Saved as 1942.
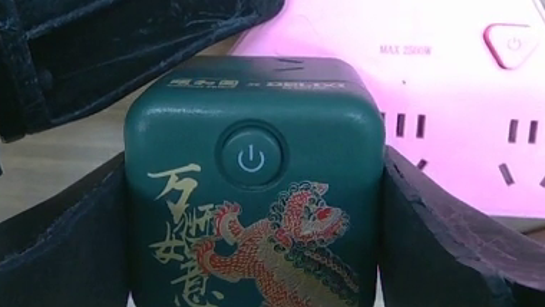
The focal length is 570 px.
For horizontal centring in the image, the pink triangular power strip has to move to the left.
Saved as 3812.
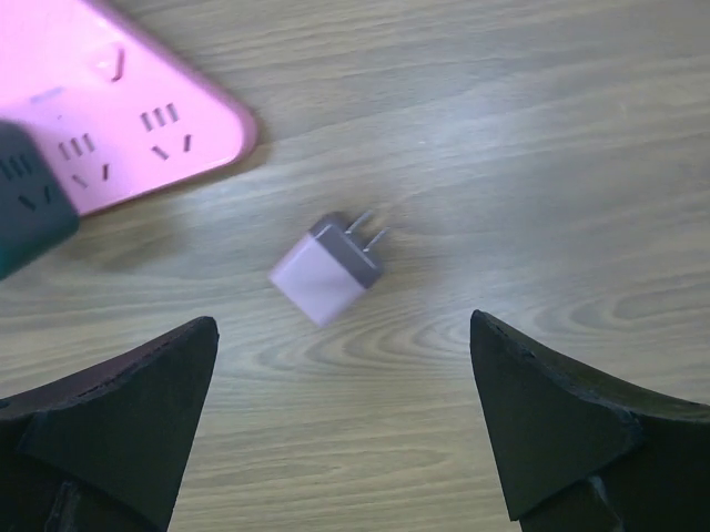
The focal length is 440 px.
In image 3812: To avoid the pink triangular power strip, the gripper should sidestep right.
